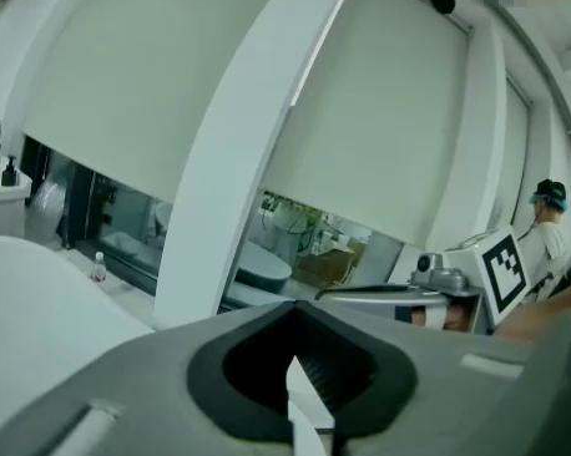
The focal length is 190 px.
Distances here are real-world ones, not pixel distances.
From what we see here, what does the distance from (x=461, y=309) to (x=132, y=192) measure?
4.862 feet

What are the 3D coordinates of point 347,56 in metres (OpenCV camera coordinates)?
(0.253, -0.719, 0.585)

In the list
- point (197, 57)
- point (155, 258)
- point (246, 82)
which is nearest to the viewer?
point (246, 82)

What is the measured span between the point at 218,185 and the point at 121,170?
1.698 feet

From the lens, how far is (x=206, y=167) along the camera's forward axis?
50.7 cm

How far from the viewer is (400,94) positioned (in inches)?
24.44

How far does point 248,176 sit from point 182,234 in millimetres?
271

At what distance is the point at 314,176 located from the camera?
0.677 m

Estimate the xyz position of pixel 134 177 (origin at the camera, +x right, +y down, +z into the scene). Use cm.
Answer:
(-61.7, -19.3, 63.7)

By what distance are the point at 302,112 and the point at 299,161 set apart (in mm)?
192

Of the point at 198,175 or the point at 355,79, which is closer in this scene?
the point at 198,175

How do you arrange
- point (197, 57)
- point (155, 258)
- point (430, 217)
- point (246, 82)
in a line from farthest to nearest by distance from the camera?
point (155, 258)
point (430, 217)
point (197, 57)
point (246, 82)

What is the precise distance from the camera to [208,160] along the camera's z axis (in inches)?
19.80

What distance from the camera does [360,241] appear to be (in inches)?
41.84

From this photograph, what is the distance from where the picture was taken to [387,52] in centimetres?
57.8

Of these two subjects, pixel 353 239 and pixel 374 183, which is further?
pixel 353 239

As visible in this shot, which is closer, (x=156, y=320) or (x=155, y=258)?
(x=156, y=320)

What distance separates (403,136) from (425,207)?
0.335m

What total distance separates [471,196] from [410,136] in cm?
37.0

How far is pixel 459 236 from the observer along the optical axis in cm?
60.6

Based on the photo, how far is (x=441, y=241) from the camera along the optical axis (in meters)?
0.684

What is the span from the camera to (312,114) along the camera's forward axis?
0.635 metres

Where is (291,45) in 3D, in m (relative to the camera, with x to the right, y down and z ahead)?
(0.010, -0.569, 0.437)
